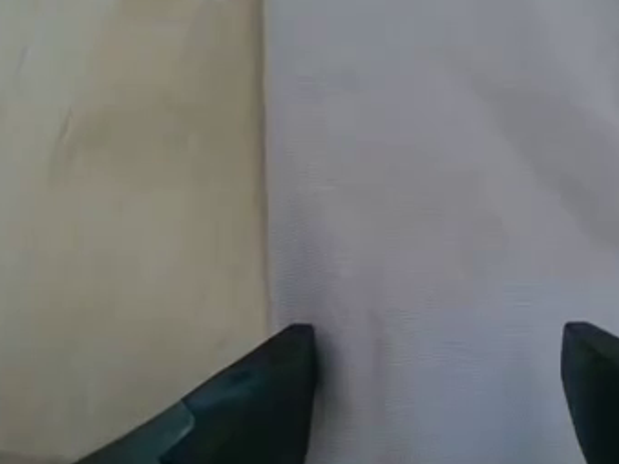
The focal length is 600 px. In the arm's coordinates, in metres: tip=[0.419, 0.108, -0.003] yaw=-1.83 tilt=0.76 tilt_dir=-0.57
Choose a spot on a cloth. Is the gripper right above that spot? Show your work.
Cloth: pixel (477, 168)
Spot straight below the gripper: (427, 367)
Gap right in the image ≈ 0.011 m
Gap up in the image ≈ 0.043 m
Image right, in the arm's axes = (cos(yaw), sin(yaw)) = (cos(-1.83), sin(-1.83)) = (-0.256, -0.967)
Image up, in the arm's axes = (-sin(yaw), cos(yaw)) = (0.967, -0.256)
Move = gap right × image right + gap up × image up = 0.011 × (-0.256, -0.967) + 0.043 × (0.967, -0.256) = (0.039, -0.022) m
New position = tip + move = (0.419, 0.108) + (0.039, -0.022) = (0.458, 0.086) m
Distance to move = √(0.039² + (-0.022)²) = 0.045 m
Lined up (within 0.02 m)? 0.045 ≥ 0.02, so no
